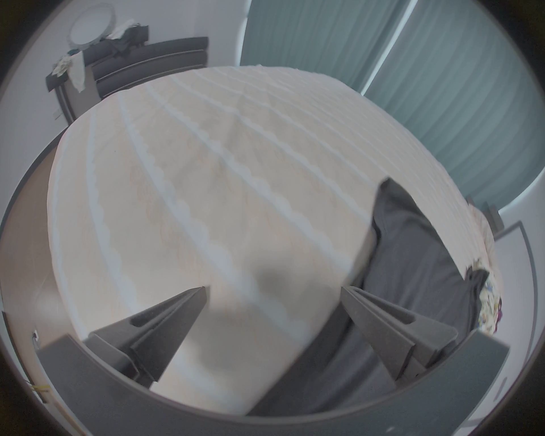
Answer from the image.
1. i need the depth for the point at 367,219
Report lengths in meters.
~0.165 m
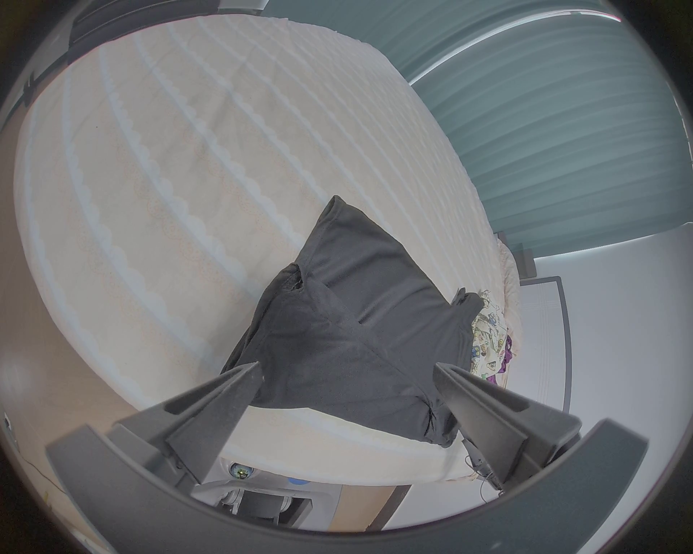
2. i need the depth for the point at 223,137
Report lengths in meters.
~0.169 m
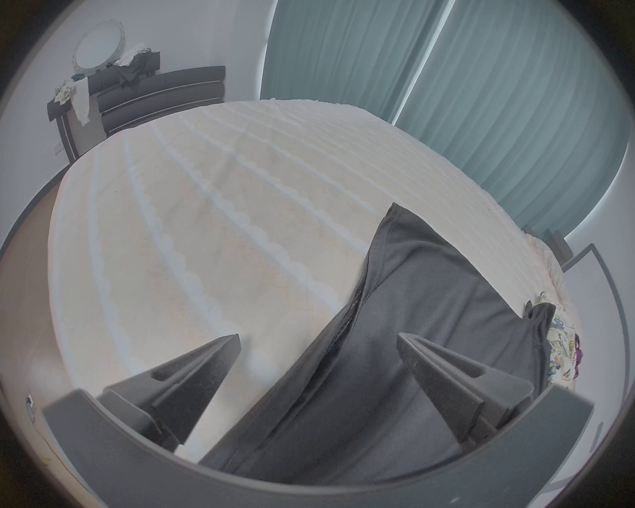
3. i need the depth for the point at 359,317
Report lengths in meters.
~0.139 m
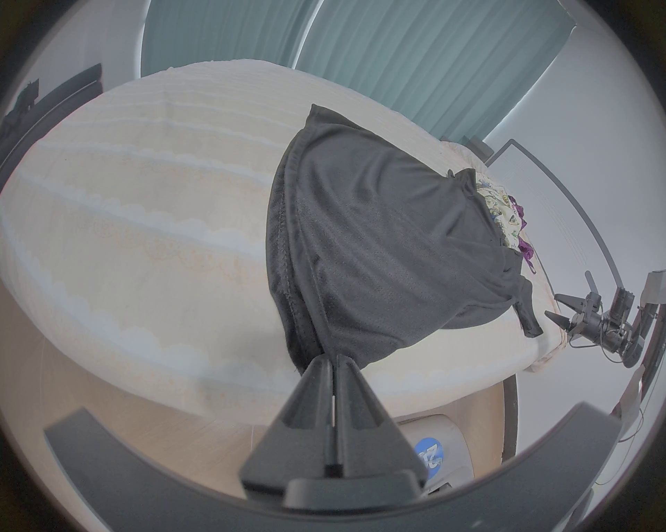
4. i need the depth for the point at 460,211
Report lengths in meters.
~0.308 m
